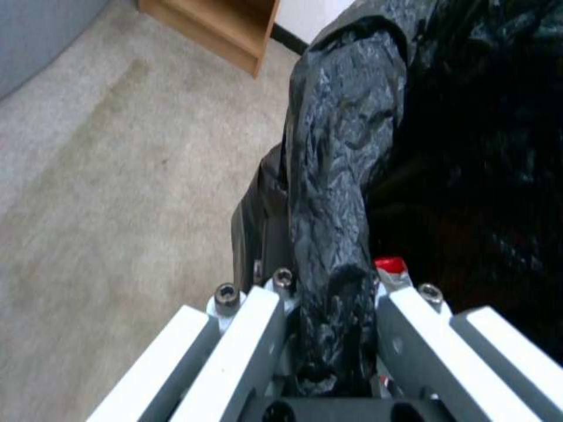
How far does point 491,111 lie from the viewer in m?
0.166

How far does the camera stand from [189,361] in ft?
0.247

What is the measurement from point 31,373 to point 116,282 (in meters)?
0.130

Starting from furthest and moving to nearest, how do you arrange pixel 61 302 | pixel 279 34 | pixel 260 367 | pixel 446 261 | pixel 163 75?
pixel 279 34, pixel 163 75, pixel 61 302, pixel 446 261, pixel 260 367

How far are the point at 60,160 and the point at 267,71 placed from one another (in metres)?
0.691

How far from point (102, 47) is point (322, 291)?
2.800ft

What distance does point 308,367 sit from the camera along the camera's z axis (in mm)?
87

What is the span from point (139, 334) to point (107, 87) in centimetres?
46.4

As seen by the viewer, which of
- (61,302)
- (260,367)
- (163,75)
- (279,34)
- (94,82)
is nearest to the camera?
(260,367)

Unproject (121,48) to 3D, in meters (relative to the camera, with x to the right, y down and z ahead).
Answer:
(-0.421, -0.320, 0.753)

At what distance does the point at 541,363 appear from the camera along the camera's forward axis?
67mm

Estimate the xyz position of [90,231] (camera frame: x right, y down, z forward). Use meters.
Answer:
(-0.321, 0.027, 0.480)

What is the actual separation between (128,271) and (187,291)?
0.097 metres

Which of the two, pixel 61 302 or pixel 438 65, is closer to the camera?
pixel 438 65

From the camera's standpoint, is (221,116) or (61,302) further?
(221,116)

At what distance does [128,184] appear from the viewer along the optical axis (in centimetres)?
55.5

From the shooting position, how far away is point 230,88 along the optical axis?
0.872 m

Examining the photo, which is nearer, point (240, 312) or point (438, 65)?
point (240, 312)

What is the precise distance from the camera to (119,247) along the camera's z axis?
1.597 ft

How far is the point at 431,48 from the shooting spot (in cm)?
14.4

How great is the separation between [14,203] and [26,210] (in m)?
0.019

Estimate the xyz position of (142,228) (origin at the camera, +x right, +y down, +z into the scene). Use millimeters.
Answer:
(-253, 25, 522)

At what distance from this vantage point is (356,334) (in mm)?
89
